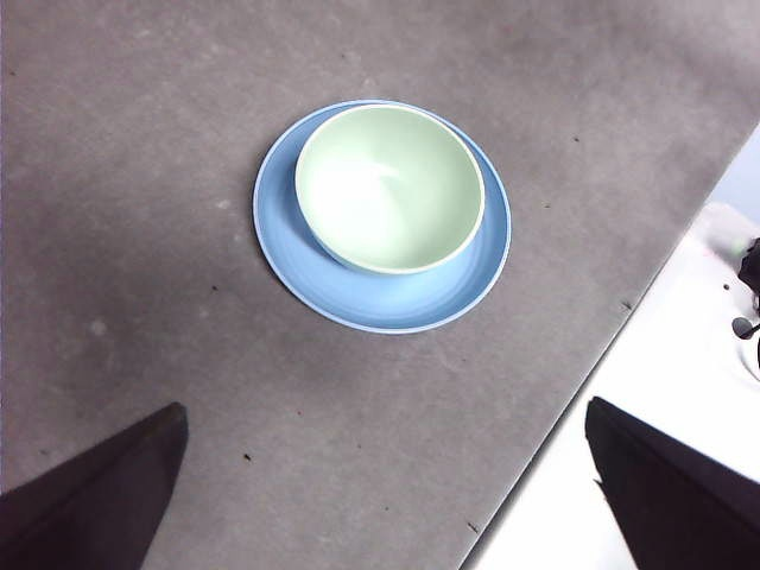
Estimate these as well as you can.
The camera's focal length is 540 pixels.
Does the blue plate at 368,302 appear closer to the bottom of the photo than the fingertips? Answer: no
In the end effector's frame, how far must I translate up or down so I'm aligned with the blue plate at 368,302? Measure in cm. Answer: down: 8.4 cm
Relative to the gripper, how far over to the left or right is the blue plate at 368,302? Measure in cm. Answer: left: 1.6 cm
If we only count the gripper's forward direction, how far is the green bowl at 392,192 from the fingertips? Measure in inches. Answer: 13.2 in
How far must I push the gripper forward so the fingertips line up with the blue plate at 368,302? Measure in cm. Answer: 27.3 cm
